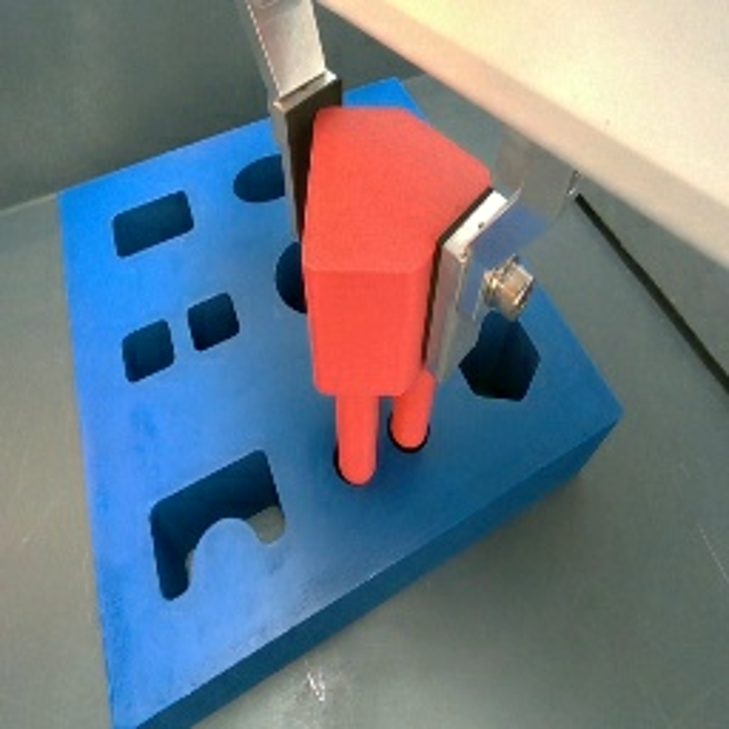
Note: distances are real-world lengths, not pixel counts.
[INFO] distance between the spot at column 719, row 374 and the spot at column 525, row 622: 17.9cm.
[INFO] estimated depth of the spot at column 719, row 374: 27.3cm.
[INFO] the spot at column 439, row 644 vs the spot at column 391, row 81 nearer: The spot at column 439, row 644.
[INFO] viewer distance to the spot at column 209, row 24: 32.7cm.
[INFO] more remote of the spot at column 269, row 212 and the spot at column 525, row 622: The spot at column 269, row 212.
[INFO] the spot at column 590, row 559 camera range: 22.5cm.
